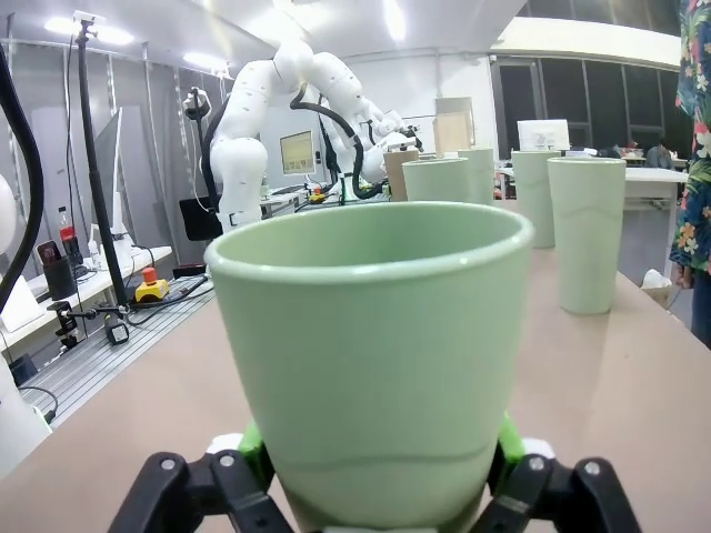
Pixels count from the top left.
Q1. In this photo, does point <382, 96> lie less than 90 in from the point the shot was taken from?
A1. nope

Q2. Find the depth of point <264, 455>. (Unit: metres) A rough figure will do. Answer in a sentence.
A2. Point <264, 455> has a depth from the camera of 0.10 m.

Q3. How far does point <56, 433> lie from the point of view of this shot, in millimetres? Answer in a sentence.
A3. The distance from the camera to point <56, 433> is 277 mm.

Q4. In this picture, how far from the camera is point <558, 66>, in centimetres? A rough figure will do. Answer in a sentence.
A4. Point <558, 66> is at a depth of 455 cm.

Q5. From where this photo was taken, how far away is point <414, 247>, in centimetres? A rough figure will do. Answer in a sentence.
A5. From where the picture was taken, point <414, 247> is about 12 cm away.

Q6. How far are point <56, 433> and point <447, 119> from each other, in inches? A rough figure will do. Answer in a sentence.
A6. The distance of point <56, 433> from point <447, 119> is about 101 in.

